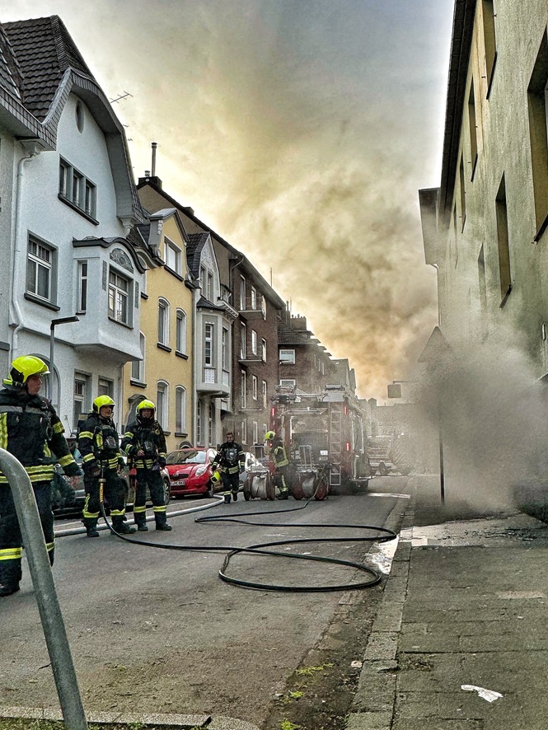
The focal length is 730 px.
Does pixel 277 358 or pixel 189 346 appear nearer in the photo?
pixel 189 346

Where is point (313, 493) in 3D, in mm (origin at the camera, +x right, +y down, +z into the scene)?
(897, 2900, 16365)

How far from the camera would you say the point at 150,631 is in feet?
16.1

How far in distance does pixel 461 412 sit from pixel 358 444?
28.8ft

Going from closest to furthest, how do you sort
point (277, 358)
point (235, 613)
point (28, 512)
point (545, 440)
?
point (28, 512) → point (235, 613) → point (545, 440) → point (277, 358)

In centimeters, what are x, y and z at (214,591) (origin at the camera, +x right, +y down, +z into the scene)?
(-51, 195, 625)

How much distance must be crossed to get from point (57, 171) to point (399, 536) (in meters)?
15.0

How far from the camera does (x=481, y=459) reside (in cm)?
1254

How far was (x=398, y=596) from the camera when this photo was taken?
5.36 m

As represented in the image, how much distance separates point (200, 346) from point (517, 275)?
2102cm

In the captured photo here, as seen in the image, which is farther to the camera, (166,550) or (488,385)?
(488,385)

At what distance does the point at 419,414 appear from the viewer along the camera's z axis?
15.6 metres

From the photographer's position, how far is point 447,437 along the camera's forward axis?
537 inches

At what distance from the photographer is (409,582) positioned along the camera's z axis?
5900 mm

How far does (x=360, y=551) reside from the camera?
8.51m

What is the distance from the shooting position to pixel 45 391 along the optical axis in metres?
19.2

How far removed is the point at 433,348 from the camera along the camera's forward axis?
435 inches

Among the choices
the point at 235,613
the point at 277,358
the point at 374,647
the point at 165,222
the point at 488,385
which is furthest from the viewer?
the point at 277,358

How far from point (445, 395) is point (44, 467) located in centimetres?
854

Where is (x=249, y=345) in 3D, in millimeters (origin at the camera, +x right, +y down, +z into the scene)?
(-1303, -1022, 38912)

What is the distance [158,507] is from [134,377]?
1422 cm

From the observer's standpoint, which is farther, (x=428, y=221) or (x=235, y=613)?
(x=428, y=221)

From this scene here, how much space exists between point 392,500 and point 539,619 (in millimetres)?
12448
